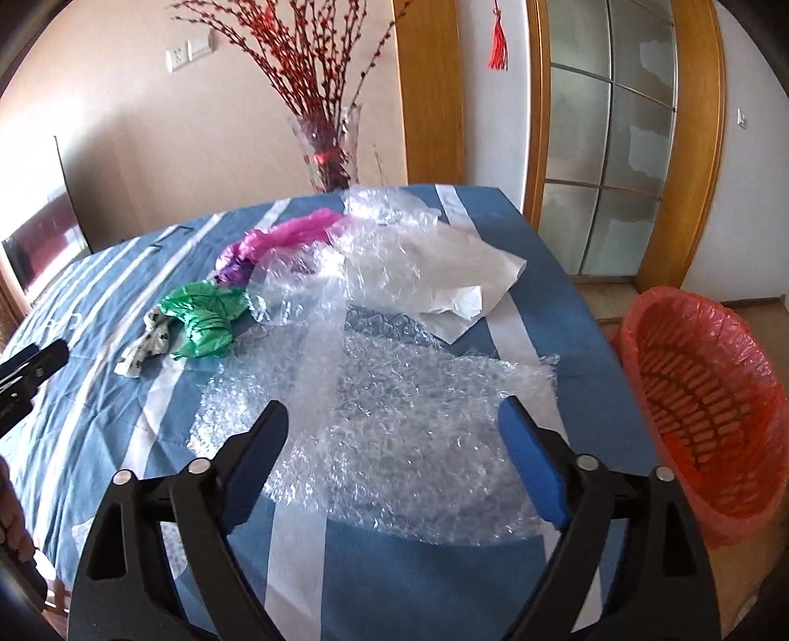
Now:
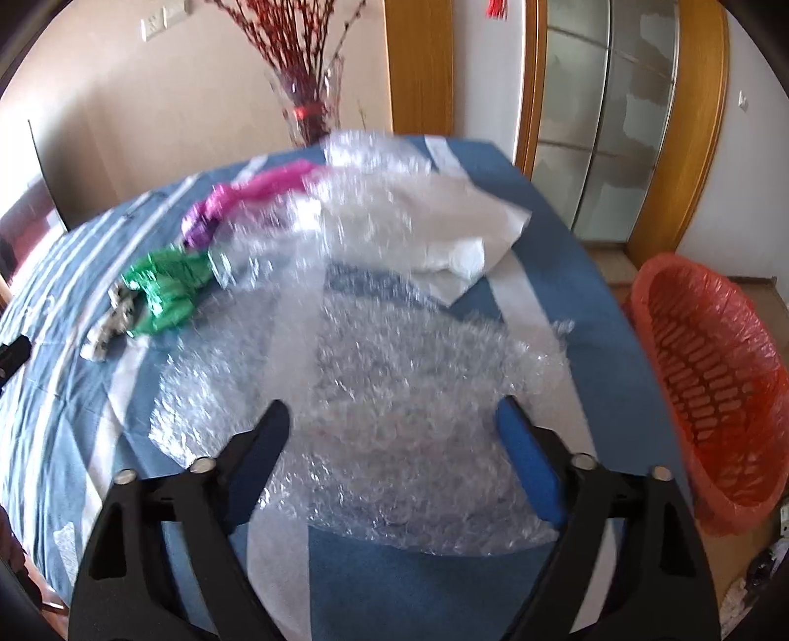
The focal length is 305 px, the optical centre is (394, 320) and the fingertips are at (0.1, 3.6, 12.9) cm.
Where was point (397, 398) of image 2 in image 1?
[404, 416]
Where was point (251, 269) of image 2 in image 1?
[284, 309]
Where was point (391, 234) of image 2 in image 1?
[403, 282]
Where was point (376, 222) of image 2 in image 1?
[390, 273]
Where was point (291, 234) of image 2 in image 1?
[318, 280]
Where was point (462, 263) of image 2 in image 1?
[462, 308]
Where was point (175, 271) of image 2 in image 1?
[209, 304]
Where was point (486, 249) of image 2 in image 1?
[484, 295]
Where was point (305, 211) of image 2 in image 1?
[330, 261]
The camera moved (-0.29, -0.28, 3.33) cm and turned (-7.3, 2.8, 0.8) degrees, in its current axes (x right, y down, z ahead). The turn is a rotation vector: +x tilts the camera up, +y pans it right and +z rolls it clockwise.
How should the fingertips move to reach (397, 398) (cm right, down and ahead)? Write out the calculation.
Match in image 1: (404, 416)
Lens distortion: too large to triangulate
Depth ~ 13.7 cm
Right of the camera = (x - centre x) * depth / focal length = (397 - 394) * 13.7 / 305 = 0.1 cm
Down from the camera = (y - centre y) * depth / focal length = (398 - 320) * 13.7 / 305 = 3.5 cm
Offset = (right, down, depth) - fingertips = (0.1, 3.5, 13.7) - (0.1, 3.6, 12.9) = (0.0, -0.1, 0.8) cm
Between the fingers? maybe
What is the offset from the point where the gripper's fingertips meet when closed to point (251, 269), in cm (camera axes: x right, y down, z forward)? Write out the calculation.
Match in image 1: (284, 309)
Lens distortion: too large to triangulate
Depth ~ 16.0 cm
Right of the camera ~ -8.2 cm
Down from the camera ~ -2.9 cm
Offset = (right, down, depth) - fingertips = (-8.2, -2.9, 16.0) - (0.1, 3.6, 12.9) = (-8.3, -6.5, 3.1) cm
Between the fingers? no
